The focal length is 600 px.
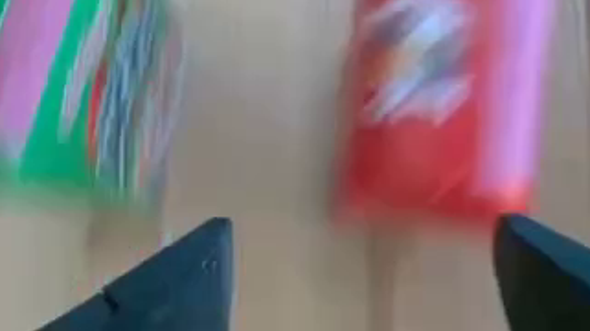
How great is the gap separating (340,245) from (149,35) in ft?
0.37

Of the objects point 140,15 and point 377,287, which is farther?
point 377,287

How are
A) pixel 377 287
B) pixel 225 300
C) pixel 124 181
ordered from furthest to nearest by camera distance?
pixel 377 287 > pixel 124 181 > pixel 225 300

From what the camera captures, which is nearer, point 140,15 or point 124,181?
point 140,15

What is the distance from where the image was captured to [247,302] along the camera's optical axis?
0.792 feet

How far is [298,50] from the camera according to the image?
25.4 centimetres

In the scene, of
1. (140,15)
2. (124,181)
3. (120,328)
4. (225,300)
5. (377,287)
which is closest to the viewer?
(120,328)

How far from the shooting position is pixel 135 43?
17.6cm

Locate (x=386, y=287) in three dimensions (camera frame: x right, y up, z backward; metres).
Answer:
(0.037, -0.049, -0.243)

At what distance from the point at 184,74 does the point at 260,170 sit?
0.168ft

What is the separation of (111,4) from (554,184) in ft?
0.62

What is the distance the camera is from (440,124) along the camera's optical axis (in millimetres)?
136

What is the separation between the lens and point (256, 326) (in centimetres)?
24.1

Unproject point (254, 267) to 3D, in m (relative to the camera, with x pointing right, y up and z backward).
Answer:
(-0.016, -0.041, -0.243)

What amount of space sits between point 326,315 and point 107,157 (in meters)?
0.11

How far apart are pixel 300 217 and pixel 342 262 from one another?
2.5cm

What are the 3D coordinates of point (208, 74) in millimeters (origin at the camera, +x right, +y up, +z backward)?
(-36, 39, -252)

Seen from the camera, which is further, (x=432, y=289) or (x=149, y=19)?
(x=432, y=289)

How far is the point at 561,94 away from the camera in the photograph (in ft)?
0.83

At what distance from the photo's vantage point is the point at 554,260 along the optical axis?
8.4 centimetres

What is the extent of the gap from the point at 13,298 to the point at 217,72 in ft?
0.40

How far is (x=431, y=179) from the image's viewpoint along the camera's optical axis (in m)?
0.14

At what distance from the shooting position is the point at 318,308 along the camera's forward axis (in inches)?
9.51
